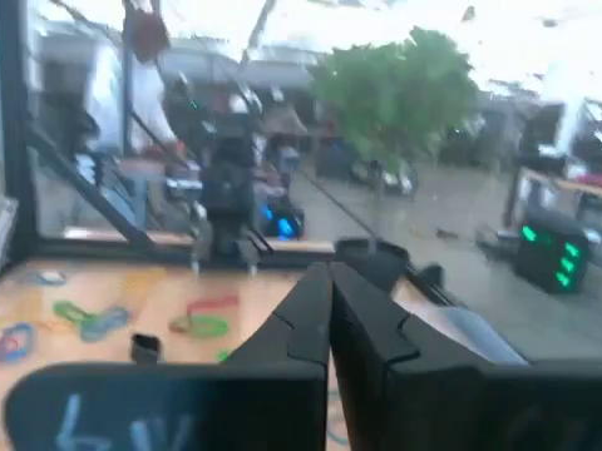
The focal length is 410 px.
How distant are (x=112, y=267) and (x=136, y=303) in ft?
0.51

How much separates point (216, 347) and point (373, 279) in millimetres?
249

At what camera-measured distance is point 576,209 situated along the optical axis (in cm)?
345.6

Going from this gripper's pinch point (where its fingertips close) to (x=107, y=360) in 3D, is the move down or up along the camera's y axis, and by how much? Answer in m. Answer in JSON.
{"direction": "down", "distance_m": 0.137}

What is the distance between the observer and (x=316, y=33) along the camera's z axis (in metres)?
2.86

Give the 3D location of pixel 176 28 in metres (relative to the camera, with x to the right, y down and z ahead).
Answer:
(-0.766, -1.212, 2.438)

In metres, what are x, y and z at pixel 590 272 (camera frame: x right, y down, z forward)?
(2.461, 0.400, 3.542)

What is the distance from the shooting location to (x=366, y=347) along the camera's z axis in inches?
2.88

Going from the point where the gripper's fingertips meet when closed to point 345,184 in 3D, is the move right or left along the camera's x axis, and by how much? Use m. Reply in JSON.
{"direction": "right", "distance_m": 0.414}

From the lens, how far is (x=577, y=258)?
10.469 ft

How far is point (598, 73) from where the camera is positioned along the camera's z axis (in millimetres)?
3468

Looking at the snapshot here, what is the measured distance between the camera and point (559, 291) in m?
3.27

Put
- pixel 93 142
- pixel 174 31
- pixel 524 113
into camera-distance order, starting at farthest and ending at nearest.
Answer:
1. pixel 524 113
2. pixel 174 31
3. pixel 93 142

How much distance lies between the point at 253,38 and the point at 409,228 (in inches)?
104.15

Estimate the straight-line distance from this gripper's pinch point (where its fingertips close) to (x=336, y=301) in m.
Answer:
0.02

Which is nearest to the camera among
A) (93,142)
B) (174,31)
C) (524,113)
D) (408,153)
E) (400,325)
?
(400,325)

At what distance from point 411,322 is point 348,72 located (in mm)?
515

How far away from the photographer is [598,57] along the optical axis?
11.274ft

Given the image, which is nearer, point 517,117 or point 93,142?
point 93,142

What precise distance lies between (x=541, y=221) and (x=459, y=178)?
3.423 feet

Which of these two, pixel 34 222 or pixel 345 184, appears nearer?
pixel 34 222

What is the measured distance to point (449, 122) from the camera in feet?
1.78

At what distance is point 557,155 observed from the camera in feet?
11.47

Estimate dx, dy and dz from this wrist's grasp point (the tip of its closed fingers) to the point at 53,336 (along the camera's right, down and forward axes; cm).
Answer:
(-31.3, 12.0, 38.0)

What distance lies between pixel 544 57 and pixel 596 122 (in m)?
0.76

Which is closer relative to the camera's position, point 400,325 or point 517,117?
point 400,325

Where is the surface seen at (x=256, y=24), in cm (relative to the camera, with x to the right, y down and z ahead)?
(-30.3, -136.5, 272.2)
